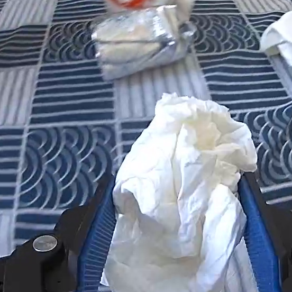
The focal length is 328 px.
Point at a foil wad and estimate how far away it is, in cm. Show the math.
Pixel: (141, 47)
Edges: (136, 9), (151, 67)
Apparent size = sqrt((151 - 136)^2 + (67 - 9)^2) = 60 px
True size: about 4.9 cm
Depth = focal length * true size / apparent size = 328 * 4.9 / 60 = 26.8 cm
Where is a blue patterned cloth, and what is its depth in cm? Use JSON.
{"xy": [22, 119], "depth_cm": 24.6}
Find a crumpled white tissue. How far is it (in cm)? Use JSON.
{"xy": [181, 204], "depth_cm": 9.9}
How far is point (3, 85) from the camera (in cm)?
27.4
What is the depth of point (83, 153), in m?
0.23
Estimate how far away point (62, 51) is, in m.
0.31
